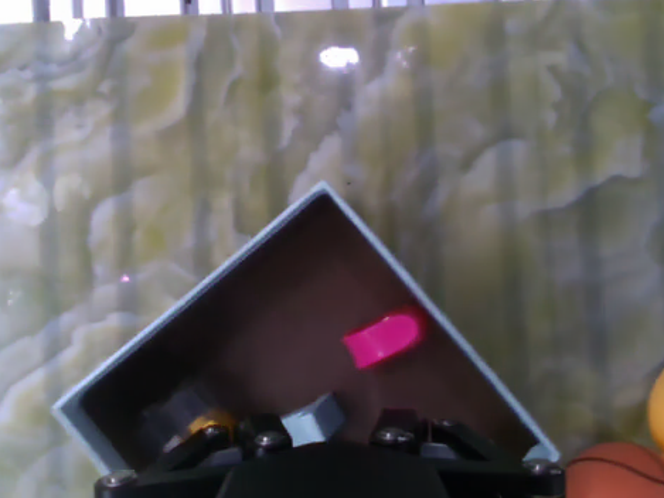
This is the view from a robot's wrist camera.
How far is point (513, 197) from where the picture was taken? (Unit: inches)

Approximately 13.0 inches

How far is it from point (19, 357) over to point (181, 368)? (Unit: inches)

Approximately 3.4 inches

i need the depth for point (19, 357)
(Unit: inches)

Approximately 13.2 inches

How far off is point (361, 261) from whoever took this picture? (Unit: inches)

Approximately 13.0 inches

